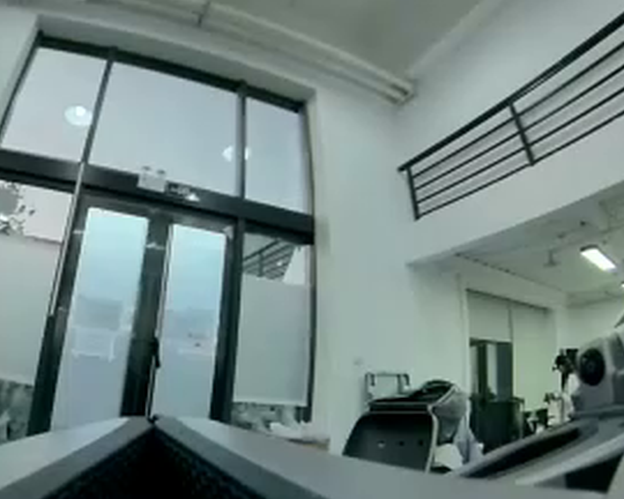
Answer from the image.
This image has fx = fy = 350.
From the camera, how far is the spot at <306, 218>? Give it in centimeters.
441.4 cm
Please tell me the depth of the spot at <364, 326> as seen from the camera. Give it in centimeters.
430.0 cm
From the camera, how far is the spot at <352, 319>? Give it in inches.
165.4 in
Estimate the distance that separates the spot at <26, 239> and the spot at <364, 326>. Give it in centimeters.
376.1 cm
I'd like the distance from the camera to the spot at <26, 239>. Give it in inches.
94.2 in
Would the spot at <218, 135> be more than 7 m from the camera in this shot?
nope
